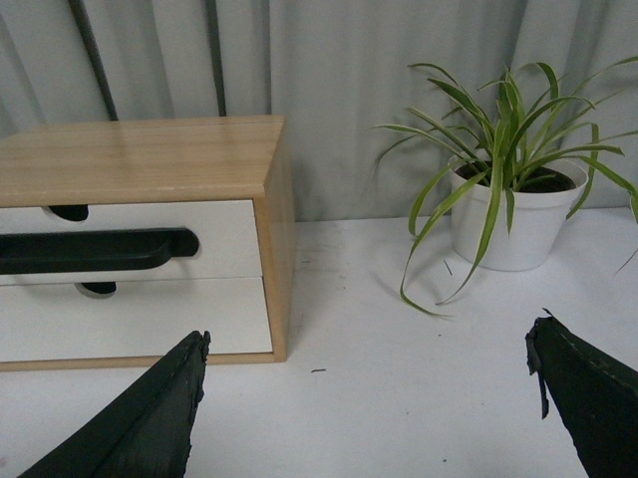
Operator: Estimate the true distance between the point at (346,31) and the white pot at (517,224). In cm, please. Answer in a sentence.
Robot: The direct distance between the point at (346,31) and the white pot at (517,224) works out to 35.2 centimeters.
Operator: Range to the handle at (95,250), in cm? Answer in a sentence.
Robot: The picture puts the handle at (95,250) at a depth of 32.8 centimeters.
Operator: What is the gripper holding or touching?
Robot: Nothing
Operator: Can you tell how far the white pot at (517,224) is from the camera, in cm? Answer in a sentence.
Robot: The white pot at (517,224) is at a depth of 52.4 centimeters.
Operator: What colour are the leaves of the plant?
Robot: Green with paler stripes
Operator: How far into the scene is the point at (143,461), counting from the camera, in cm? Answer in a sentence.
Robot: From the viewpoint of this photo, the point at (143,461) is 7.2 centimeters away.
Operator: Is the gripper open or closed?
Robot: The gripper is open.
